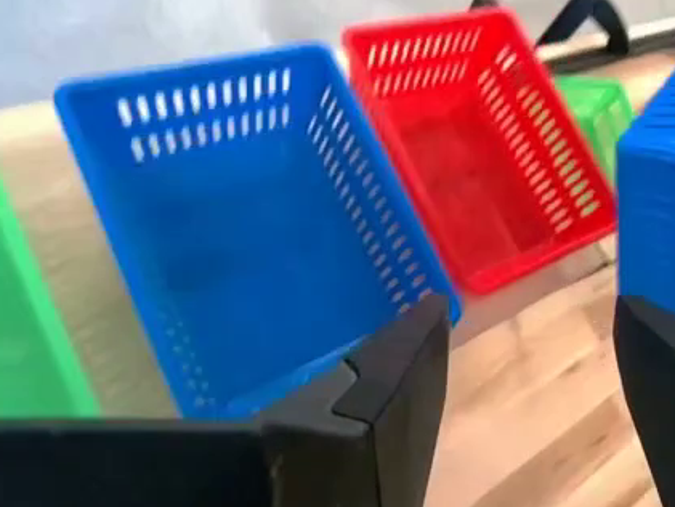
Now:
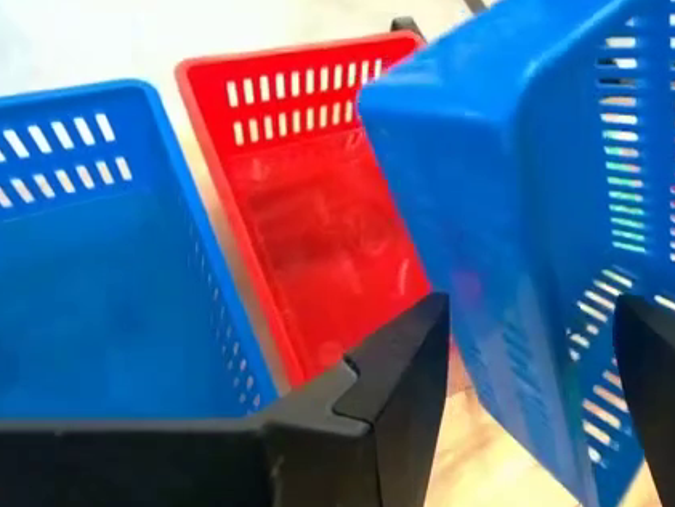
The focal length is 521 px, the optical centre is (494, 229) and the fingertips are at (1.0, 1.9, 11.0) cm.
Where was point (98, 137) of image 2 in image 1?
[278, 88]
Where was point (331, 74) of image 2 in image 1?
[440, 43]
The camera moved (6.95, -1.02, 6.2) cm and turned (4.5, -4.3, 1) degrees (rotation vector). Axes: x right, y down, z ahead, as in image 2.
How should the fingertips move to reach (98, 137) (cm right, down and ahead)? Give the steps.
In image 1: (278, 88)
Lens distortion: small
With the camera's turn undone = (278, 88) rotated by (-4.5, 4.3, -1) degrees = (324, 138)
Parallax in x = 324 − 98 = 226 px
Pixels from centre = 324 − 494 = -170 px
Depth = (focal length × move right − pixels from centre × move ahead) ÷ parallax = (521 × 6.95 − (-170) × 6.2) ÷ 226 = (3620.95 − (-1054)) ÷ 226 = 4674.95 ÷ 226 = 20.7 cm
Right of the camera ≈ -15.9 cm
Down from the camera ≈ -3.7 cm
Offset = (right, down, depth) − fingertips = (-15.9, -3.7, 20.7) − (1.0, 1.9, 11.0) = (-16.9, -5.6, 9.7) cm
Is that point where the fingertips would close? no
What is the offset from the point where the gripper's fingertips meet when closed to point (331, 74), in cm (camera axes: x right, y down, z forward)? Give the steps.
In image 1: (440, 43)
Lens distortion: small
With the camera's turn undone = (440, 43) rotated by (-4.5, 4.3, -1) degrees = (477, 89)
Parallax in x = 477 − 331 = 146 px
Pixels from centre = 477 − 494 = -17 px
Depth = (focal length × move right − pixels from centre × move ahead) ÷ parallax = (521 × 6.95 − (-17) × 6.2) ÷ 146 = (3620.95 − (-105.4)) ÷ 146 = 3726.35 ÷ 146 = 25.5 cm
Right of the camera = (x − centre x) × depth ÷ focal length = (331 − 494) × 25.5 ÷ 521 = -8.0 cm
Down from the camera = (y − centre y) × depth ÷ focal length = (74 − 229) × 25.5 ÷ 521 = -7.6 cm
Offset = (right, down, depth) − fingertips = (-8.0, -7.6, 25.5) − (1.0, 1.9, 11.0) = (-9.0, -9.5, 14.5) cm
Is that point where the fingertips would close? no
